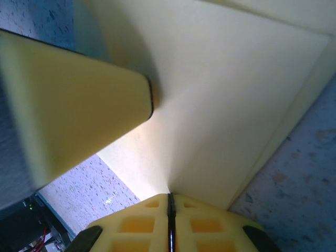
Which is more close to camera, point 74,198 or point 147,189? -> point 147,189
The blurred pale-yellow slab located at 67,100 — depth? No need to be exact. -> 49mm
Taking the paper located at 225,104 as the reference, how far behind it is point 60,190 in depth? No need to be exact. -> 186mm
